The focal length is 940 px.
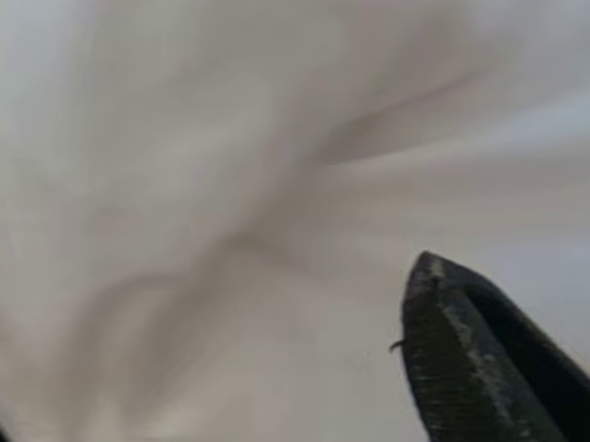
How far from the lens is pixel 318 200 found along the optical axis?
0.253 metres

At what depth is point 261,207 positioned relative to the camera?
0.835 feet

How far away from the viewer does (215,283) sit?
0.247 metres

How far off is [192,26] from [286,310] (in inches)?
3.20

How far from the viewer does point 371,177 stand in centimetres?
25.1

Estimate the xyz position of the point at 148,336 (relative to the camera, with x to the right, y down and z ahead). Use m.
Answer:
(-0.037, 0.029, 0.238)

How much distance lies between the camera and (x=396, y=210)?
24.9 centimetres

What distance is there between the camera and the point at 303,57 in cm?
22.0

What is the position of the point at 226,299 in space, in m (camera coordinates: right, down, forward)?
(-0.018, 0.021, 0.251)

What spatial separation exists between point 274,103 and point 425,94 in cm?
4.6

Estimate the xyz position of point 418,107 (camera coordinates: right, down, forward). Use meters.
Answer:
(0.028, -0.027, 0.250)

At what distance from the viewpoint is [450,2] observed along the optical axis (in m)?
0.249

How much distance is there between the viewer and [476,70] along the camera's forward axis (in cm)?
25.5

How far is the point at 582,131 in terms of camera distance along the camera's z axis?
24.1 cm
